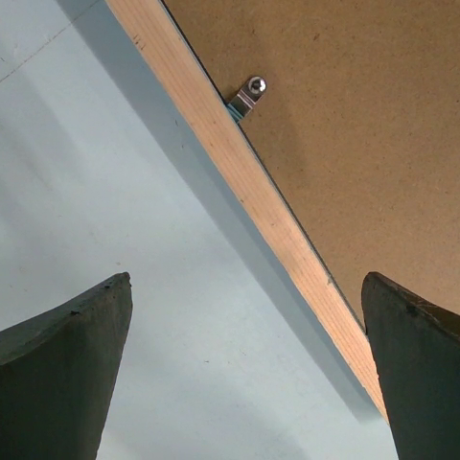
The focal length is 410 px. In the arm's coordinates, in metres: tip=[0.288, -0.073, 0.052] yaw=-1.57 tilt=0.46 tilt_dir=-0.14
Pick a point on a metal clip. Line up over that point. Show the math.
Metal clip: at (242, 103)
Going straight down, the gripper lands at: (240, 233)
Gap right in the image ≈ 0.001 m
Gap up in the image ≈ 0.059 m
Image right, in the arm's axes = (cos(yaw), sin(yaw)) = (cos(-1.57), sin(-1.57)) = (0.001, -1.000)
Image up, in the arm's axes = (-sin(yaw), cos(yaw)) = (1.000, 0.001)
Move = gap right × image right + gap up × image up = 0.001 × (0.001, -1.000) + 0.059 × (1.000, 0.001) = (0.059, -0.001) m
New position = tip + move = (0.288, -0.073) + (0.059, -0.001) = (0.347, -0.074) m
Distance to move = √(0.059² + (-0.001)²) = 0.059 m
Already lined up (within 0.02 m)? 0.059 ≥ 0.02, so no
